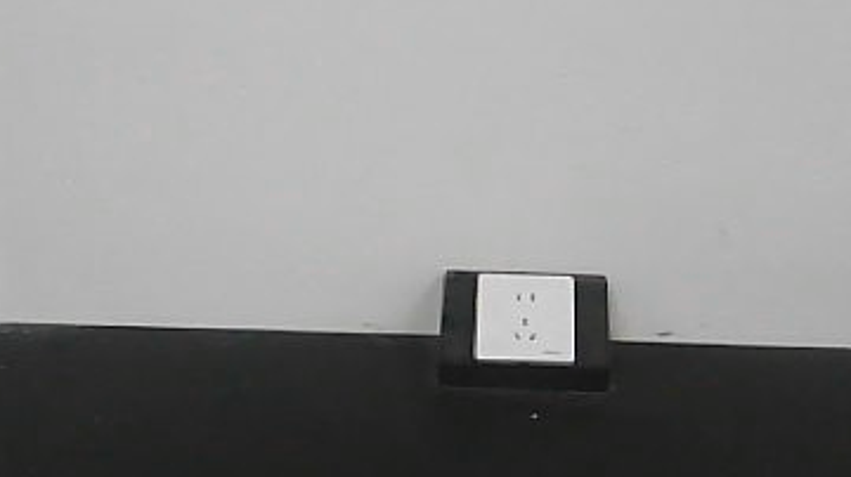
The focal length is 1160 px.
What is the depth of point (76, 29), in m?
0.98
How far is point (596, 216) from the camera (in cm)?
102.6
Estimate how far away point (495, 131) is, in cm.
100.0
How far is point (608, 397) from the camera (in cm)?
98.7
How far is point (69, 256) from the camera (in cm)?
107.2
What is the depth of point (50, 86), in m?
1.00
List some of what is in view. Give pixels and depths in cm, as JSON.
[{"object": "black socket housing box", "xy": [594, 364], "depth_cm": 99.0}]
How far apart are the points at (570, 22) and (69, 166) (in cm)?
45.8
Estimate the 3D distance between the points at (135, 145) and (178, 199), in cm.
6.0
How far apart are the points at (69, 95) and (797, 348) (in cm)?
68.5
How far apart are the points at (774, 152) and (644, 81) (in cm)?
12.9
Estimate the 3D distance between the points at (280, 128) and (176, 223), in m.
0.14
